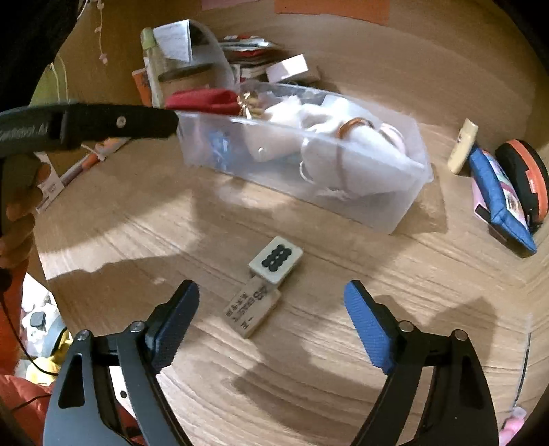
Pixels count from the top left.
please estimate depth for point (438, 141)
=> around 27.0 cm
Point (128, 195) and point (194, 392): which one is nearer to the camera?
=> point (194, 392)
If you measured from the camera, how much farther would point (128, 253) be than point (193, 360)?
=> around 5.2 cm
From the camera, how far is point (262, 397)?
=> around 9.6 cm
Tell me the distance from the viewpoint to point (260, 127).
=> around 15.8 cm
